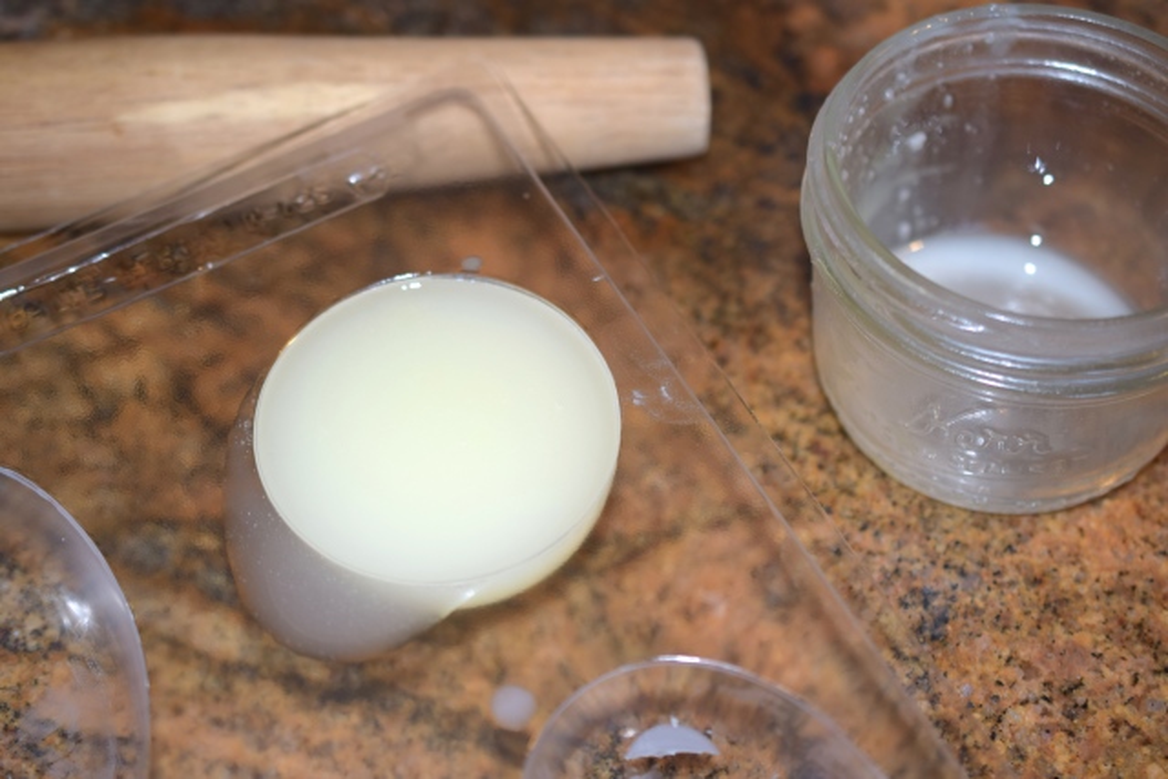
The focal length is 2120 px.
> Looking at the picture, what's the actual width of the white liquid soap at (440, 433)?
~6.2 cm
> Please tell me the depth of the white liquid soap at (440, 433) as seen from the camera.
~36.0 cm
